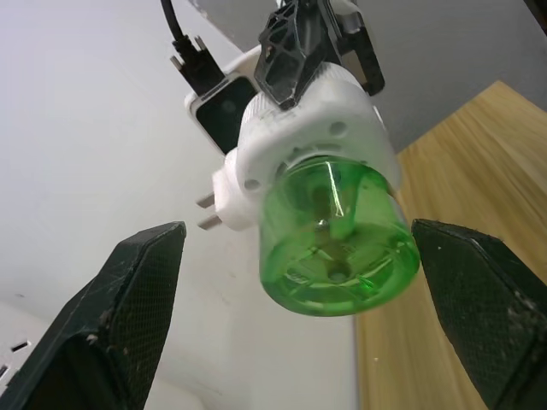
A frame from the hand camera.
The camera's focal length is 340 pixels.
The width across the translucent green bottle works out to 44 millimeters.
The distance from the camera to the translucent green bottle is 97 millimeters.
